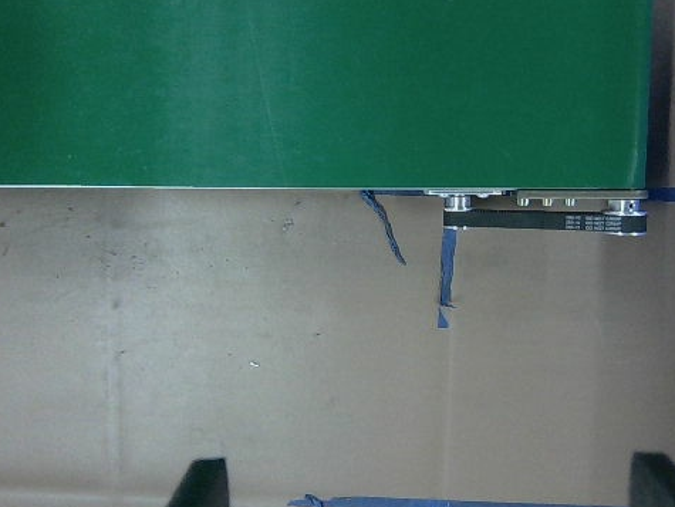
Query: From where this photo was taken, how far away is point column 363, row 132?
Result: approximately 40.1 cm
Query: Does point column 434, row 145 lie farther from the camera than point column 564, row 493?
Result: no
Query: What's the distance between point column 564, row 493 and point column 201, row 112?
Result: approximately 37.9 cm
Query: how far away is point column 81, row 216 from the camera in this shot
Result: approximately 49.8 cm
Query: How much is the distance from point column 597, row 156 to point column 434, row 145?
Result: approximately 9.9 cm
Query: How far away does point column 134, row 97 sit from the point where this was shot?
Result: approximately 41.2 cm
